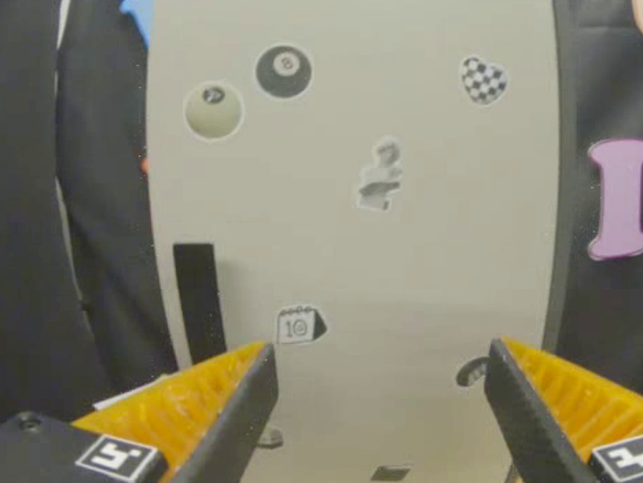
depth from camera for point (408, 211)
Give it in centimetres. 33.3 centimetres
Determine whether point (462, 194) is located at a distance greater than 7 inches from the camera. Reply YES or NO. YES
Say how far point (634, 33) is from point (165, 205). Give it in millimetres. 1008 millimetres
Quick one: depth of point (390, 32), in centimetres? 29.3 centimetres
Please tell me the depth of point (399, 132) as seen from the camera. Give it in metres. 0.315 metres
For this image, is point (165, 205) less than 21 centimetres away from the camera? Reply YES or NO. NO
